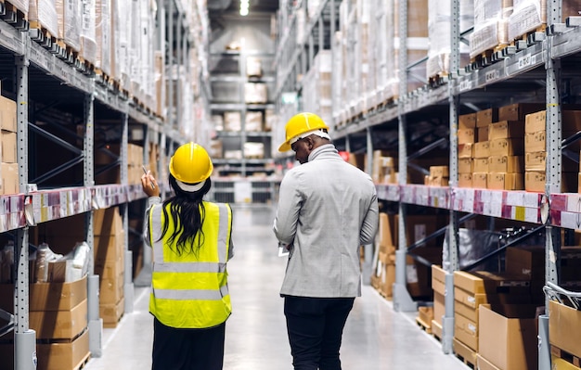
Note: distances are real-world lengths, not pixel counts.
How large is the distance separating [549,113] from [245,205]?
2362cm

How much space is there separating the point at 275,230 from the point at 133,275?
5.90 metres

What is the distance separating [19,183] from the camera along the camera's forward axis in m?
3.59

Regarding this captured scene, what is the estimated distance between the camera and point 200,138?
15.8 metres

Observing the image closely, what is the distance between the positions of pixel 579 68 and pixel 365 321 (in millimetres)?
3361

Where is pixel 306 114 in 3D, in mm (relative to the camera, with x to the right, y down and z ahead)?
(83, -362, 3572)

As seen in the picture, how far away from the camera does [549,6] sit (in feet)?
11.7

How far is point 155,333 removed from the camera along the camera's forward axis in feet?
10.3

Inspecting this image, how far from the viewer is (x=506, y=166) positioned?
14.8ft

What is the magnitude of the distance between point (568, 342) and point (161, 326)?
197cm

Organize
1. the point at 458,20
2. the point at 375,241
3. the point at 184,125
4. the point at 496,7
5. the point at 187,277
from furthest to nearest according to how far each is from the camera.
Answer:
1. the point at 184,125
2. the point at 375,241
3. the point at 458,20
4. the point at 496,7
5. the point at 187,277

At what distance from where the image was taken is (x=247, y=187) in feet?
86.9

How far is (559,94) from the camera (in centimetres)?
365

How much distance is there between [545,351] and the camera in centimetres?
371

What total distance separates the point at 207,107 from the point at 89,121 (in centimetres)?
1757

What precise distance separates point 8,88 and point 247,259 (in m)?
6.12

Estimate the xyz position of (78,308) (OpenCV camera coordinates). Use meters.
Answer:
(-1.46, 0.85, 4.79)

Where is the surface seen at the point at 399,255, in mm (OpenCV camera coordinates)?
(1118, 723, 7141)

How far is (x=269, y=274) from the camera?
9969mm

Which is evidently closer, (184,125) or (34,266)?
(34,266)

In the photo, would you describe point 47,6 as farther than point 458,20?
No

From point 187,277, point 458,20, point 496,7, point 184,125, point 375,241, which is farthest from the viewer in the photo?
point 184,125

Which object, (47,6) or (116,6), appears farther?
(116,6)
